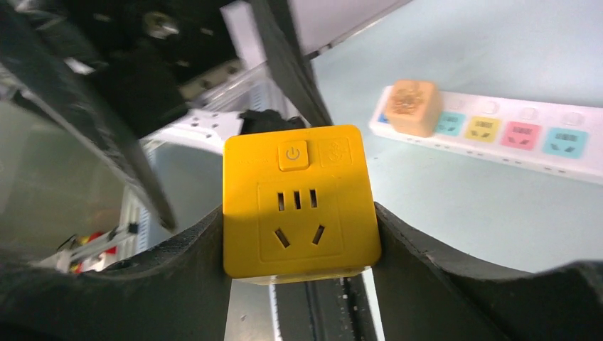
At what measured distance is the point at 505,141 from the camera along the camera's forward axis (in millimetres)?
368

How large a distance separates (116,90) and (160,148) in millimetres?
728

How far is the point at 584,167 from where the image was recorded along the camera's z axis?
32.1 cm

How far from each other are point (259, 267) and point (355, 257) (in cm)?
3.4

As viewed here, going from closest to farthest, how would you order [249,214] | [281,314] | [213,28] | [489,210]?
[249,214] → [213,28] → [489,210] → [281,314]

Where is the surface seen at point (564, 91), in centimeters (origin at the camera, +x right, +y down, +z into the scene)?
(32.8, -10.0, 38.0)

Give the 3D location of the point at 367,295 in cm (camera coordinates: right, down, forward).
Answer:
(8.8, 17.0, 41.9)

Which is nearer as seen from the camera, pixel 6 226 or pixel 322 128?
pixel 322 128

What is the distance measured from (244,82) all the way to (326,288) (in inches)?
20.20

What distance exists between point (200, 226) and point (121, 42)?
0.409ft

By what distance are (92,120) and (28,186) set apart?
1.886 metres

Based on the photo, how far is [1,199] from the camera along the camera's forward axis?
1.447 meters

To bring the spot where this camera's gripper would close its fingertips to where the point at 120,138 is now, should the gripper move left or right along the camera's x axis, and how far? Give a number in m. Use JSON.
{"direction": "left", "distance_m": 0.085}

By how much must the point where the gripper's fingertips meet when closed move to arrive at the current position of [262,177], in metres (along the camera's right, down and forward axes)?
(-0.016, -0.015, -0.029)

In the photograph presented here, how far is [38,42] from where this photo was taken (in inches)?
5.00

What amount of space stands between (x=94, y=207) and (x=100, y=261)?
1.264m

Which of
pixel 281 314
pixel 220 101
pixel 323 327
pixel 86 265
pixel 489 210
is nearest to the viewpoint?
pixel 489 210

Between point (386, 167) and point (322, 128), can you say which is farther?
point (386, 167)

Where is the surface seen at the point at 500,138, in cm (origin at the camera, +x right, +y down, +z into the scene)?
(24.2, -4.1, 37.3)

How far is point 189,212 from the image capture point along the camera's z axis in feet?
2.211

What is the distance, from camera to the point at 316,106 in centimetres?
16.0

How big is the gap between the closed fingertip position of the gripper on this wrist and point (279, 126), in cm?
30.6

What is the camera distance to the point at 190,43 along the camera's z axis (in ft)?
0.601

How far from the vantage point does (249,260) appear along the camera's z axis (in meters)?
0.110

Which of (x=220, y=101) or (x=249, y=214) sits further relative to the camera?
(x=220, y=101)

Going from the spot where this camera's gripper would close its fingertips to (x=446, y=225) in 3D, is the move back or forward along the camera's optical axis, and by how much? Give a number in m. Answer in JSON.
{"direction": "forward", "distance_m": 0.248}

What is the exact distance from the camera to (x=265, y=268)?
109 millimetres
